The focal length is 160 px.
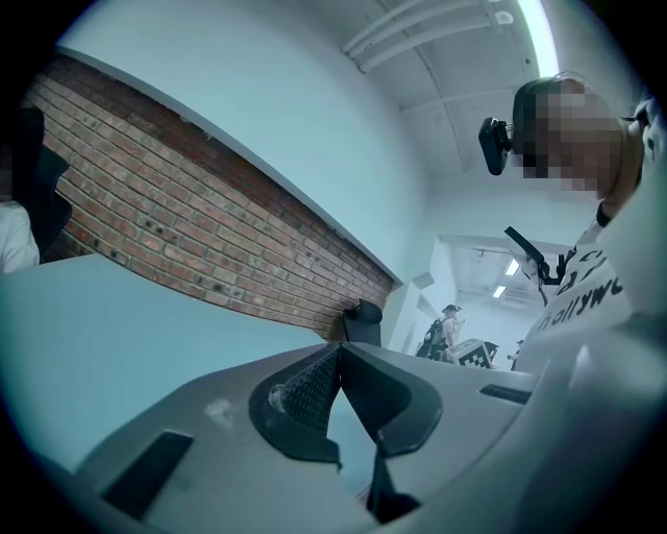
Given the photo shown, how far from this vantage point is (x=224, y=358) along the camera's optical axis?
1.123ft

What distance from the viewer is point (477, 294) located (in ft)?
15.257

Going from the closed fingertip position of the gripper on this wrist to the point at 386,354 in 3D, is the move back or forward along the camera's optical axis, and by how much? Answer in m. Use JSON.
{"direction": "back", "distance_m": 0.022}

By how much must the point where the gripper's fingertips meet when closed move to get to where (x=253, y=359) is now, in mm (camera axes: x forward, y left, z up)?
(302, 261, -231)

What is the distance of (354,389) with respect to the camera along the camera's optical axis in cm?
8.7

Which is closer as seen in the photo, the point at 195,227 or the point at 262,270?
the point at 195,227

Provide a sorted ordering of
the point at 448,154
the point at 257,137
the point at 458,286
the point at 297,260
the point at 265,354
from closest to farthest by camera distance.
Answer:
the point at 265,354, the point at 257,137, the point at 297,260, the point at 448,154, the point at 458,286

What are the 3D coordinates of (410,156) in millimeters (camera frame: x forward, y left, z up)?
(1458, -821, 1223)

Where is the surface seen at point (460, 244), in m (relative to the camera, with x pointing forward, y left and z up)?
(1.671, -1.547, 0.276)

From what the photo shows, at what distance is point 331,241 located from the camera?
3.489 feet

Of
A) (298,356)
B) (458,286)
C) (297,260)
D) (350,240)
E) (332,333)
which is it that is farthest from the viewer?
(458,286)

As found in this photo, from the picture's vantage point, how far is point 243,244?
0.695 metres

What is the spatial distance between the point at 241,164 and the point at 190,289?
0.628 metres

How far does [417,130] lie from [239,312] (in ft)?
8.225

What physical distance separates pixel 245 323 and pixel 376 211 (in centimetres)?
111.0

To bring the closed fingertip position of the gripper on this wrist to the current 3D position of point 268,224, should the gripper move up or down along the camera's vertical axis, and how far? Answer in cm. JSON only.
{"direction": "up", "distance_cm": 27.0}

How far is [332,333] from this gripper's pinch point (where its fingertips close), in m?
1.176

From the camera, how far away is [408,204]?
1484 millimetres

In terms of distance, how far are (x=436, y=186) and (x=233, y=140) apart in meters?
2.419

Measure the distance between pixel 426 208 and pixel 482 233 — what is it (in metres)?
0.775

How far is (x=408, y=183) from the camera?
145.0 centimetres

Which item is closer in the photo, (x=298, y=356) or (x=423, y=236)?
(x=298, y=356)

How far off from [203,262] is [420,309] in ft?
10.406

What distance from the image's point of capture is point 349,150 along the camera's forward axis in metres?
0.885

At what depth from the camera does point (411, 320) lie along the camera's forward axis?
176.2 centimetres

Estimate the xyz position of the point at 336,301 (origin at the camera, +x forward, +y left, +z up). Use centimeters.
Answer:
(116.5, 0.1, -26.5)
